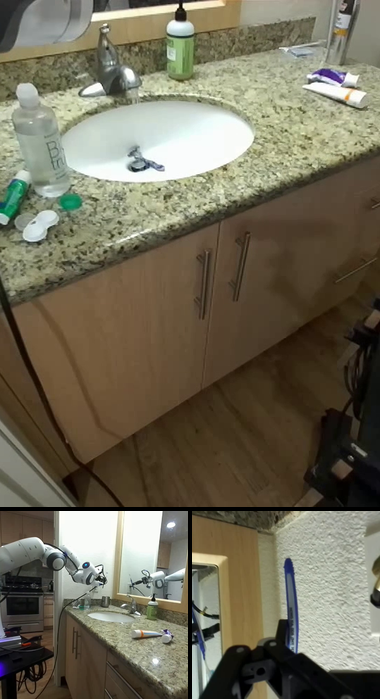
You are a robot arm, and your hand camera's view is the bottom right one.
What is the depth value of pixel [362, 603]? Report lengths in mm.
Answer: ~221 mm
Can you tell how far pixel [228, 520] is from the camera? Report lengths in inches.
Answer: ~12.1 in
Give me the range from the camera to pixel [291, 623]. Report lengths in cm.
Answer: ~15.1 cm
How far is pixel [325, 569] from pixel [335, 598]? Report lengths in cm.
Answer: ~4.5 cm
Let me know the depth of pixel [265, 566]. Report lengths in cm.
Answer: ~35.5 cm
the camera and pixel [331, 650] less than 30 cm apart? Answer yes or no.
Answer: Yes
